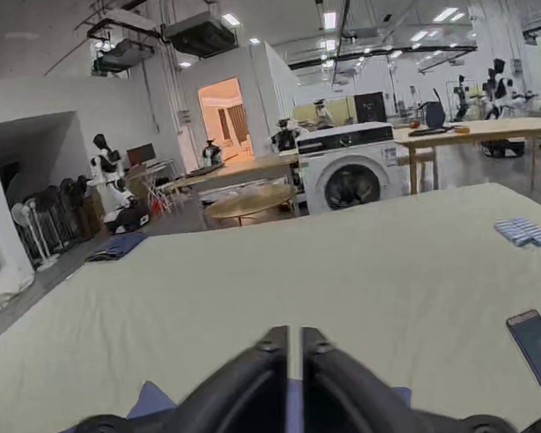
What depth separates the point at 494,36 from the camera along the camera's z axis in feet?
12.009

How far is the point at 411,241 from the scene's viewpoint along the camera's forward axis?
0.711 m

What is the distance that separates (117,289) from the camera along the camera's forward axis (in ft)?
2.757

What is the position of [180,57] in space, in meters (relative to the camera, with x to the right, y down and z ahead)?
(-2.464, -4.155, 6.035)

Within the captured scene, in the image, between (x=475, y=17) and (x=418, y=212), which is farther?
(x=475, y=17)

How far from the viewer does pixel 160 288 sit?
810 mm

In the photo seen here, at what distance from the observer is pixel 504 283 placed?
0.425 meters

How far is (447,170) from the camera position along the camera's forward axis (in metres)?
3.182

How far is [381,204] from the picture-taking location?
1.034m

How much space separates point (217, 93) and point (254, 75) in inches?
49.94

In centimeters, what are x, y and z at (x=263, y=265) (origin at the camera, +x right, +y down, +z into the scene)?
(-2.1, 15.2, 82.3)

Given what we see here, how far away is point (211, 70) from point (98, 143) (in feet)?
12.594

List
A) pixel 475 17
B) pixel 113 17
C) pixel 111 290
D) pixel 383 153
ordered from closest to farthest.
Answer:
pixel 111 290
pixel 383 153
pixel 113 17
pixel 475 17

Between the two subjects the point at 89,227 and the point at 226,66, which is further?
the point at 226,66

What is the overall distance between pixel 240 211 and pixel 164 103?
5304mm

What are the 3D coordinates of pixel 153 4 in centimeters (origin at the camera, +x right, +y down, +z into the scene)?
(-288.0, -492.6, 459.9)

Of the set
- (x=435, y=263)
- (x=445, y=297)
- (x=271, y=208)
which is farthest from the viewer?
(x=271, y=208)

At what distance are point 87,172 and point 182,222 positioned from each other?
2.698 m

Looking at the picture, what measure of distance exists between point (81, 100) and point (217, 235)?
17.257ft

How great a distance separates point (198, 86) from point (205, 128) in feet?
3.701

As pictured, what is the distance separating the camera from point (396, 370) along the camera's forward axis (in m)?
0.365

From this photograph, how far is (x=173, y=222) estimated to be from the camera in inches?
146.00

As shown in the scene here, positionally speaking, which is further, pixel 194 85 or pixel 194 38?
pixel 194 85
